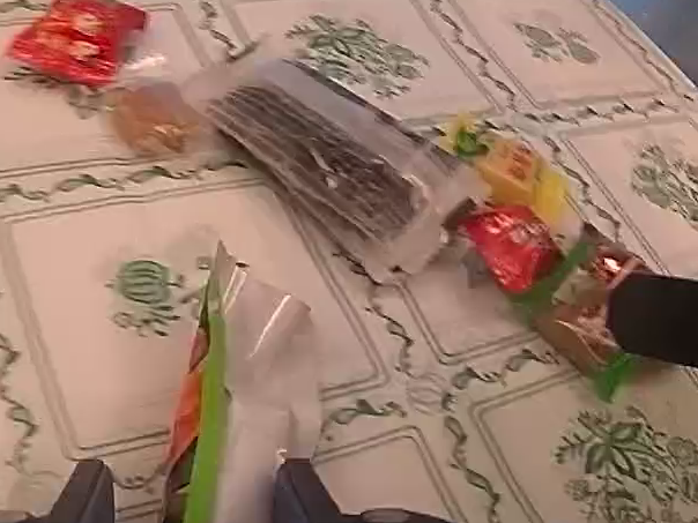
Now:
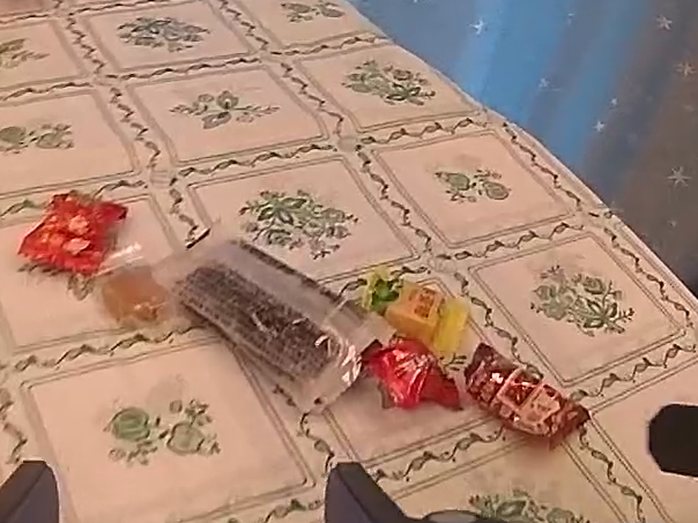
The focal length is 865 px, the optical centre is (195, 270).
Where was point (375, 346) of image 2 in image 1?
[467, 207]
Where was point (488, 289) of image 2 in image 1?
[583, 160]
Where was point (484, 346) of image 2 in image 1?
[588, 226]
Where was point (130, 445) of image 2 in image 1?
[141, 308]
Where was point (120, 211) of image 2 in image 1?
[139, 19]
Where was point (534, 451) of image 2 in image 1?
[647, 364]
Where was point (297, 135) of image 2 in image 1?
out of view
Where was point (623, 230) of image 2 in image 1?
out of view
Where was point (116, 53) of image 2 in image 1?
out of view
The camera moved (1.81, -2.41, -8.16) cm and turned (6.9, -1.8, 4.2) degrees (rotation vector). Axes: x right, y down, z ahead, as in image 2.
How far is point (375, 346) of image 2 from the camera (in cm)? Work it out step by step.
In image 1: (467, 207)
Lens distortion: too large to triangulate
Estimated depth ≈ 32.0 cm
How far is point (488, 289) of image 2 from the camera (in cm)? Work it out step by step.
In image 1: (583, 160)
Lens distortion: too large to triangulate
Estimated depth ≈ 37.3 cm
